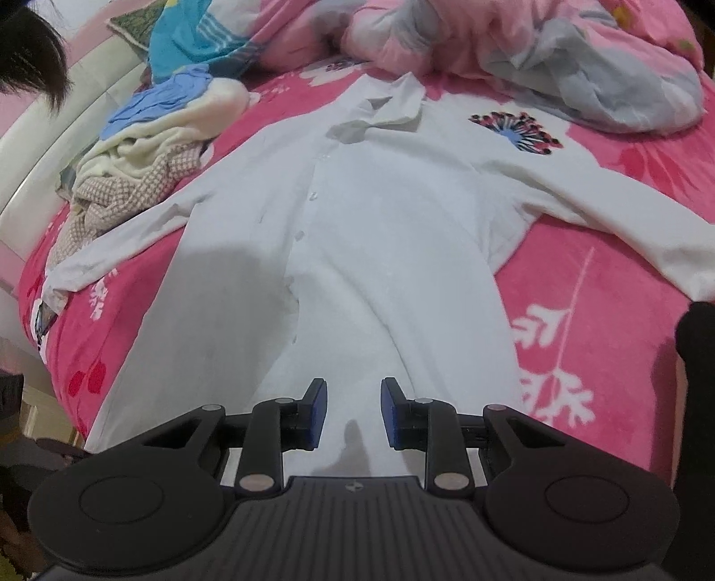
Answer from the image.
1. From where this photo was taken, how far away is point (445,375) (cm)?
20.6 cm
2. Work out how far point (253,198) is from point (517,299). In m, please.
0.327 m
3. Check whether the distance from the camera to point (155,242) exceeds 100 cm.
nope
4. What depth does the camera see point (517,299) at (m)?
0.240 m
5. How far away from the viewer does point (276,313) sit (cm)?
30.0 cm
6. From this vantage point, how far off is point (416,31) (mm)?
338 mm
